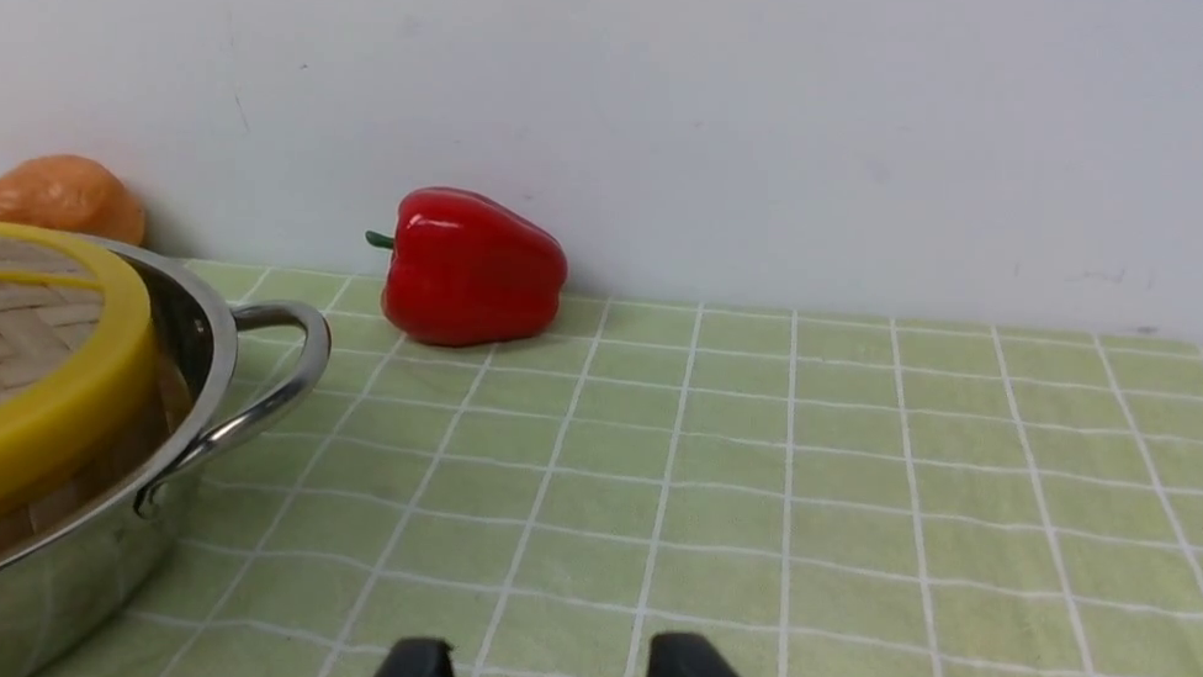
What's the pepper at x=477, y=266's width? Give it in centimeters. approx. 8.8 cm
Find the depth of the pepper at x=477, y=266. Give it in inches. approx. 20.8 in
